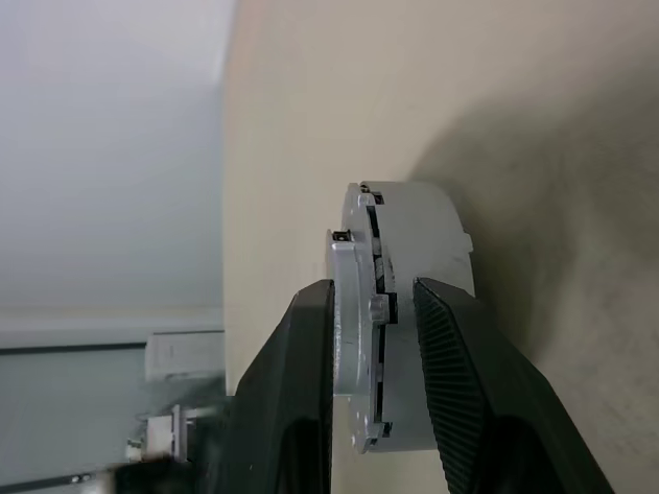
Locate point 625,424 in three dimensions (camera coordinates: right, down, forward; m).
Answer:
(0.067, 0.040, 0.094)

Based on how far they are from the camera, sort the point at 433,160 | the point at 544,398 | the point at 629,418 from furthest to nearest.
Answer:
the point at 433,160, the point at 629,418, the point at 544,398

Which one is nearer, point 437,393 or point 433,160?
point 437,393

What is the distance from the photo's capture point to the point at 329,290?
87 mm

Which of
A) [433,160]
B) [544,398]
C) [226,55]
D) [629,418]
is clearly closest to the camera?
[544,398]

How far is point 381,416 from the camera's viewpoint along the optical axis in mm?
101

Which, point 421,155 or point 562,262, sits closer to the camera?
point 562,262

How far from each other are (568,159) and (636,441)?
0.067 m

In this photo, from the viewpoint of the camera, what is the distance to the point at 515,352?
0.229 feet

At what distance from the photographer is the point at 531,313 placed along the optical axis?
11.7 cm

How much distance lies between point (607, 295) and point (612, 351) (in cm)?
1.3

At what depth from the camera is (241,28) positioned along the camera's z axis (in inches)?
23.00

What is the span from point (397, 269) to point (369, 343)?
0.019 meters

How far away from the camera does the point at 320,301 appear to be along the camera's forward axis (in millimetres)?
81

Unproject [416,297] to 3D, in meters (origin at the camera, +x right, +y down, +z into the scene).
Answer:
(0.020, 0.012, 0.096)

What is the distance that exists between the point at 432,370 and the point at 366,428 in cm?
3.1

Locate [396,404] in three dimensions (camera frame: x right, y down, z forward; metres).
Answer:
(0.016, 0.038, 0.100)

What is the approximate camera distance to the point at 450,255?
0.350 feet

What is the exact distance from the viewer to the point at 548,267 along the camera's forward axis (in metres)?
0.112

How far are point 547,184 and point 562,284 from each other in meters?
0.027

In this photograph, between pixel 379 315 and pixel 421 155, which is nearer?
pixel 379 315

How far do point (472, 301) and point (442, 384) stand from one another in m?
0.018

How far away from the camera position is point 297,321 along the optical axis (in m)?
0.075
